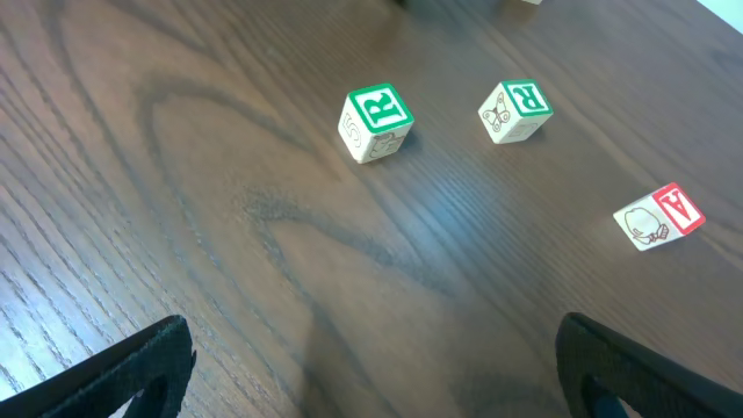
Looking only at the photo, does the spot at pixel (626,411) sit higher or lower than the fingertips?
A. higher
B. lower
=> B
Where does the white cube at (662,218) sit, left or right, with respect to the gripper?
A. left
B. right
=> B
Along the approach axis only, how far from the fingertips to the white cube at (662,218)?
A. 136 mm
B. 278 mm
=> A
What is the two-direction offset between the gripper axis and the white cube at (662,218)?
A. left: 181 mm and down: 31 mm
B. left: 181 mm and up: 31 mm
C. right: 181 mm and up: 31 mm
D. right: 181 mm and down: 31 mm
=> D
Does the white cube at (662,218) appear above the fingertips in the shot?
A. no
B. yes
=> B
